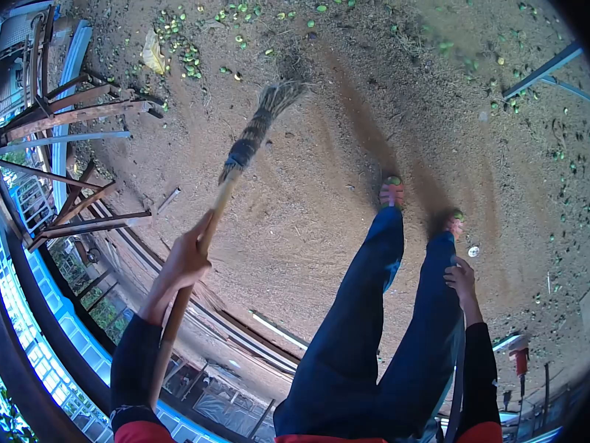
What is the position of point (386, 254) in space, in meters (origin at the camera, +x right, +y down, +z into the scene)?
(0.291, 0.103, 0.670)

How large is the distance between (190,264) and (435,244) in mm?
896

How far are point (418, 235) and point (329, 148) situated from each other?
1.789 feet

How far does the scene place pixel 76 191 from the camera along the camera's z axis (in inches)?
55.55

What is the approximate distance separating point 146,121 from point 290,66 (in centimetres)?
108.8

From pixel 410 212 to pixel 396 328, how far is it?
861 mm

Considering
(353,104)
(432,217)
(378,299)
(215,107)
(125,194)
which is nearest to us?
(378,299)

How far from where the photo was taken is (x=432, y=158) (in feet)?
2.381

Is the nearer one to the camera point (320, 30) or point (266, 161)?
point (320, 30)

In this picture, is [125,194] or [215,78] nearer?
[215,78]

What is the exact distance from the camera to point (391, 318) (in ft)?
4.044

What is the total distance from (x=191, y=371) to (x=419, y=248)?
7.965 metres

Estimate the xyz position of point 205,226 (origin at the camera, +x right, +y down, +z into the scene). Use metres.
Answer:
(-0.170, 0.009, 0.410)

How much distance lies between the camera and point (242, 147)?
51.2 cm

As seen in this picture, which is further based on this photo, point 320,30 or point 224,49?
point 224,49

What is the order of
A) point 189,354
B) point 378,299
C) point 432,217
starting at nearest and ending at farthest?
point 378,299
point 432,217
point 189,354

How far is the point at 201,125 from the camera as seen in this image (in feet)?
3.458

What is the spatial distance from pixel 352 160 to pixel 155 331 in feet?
2.809

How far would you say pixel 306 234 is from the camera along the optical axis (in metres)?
1.158

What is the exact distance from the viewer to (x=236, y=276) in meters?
1.653

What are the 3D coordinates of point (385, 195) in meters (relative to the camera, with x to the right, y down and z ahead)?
(0.362, -0.105, 0.855)

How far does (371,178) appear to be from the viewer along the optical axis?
880 millimetres

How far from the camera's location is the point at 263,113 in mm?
582
